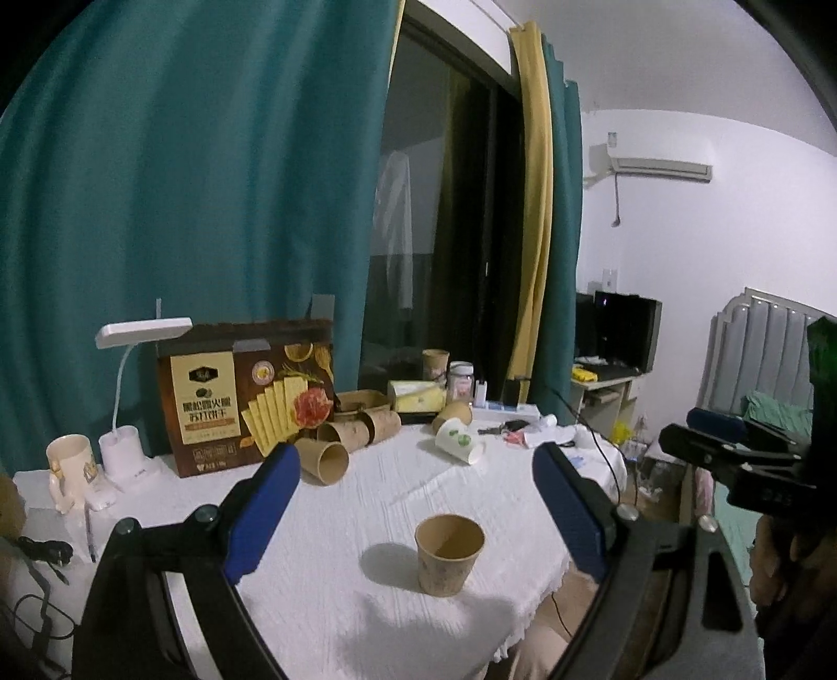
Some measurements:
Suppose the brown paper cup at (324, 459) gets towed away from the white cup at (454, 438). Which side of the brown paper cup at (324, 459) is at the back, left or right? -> Right
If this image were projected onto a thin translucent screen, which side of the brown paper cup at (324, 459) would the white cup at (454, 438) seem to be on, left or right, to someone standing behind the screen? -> Left
